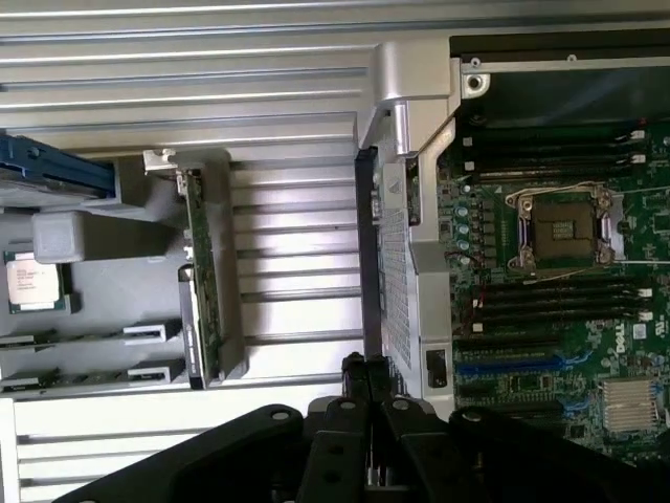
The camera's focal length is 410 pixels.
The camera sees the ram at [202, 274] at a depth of 30.4 centimeters.
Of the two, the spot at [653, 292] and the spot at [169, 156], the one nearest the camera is the spot at [169, 156].
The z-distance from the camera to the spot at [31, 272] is 34.6 centimeters.
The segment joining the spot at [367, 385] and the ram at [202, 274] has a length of 20.4 centimeters.
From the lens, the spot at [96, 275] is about 35.9 centimeters away.
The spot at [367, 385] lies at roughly 13.3 centimeters from the camera.
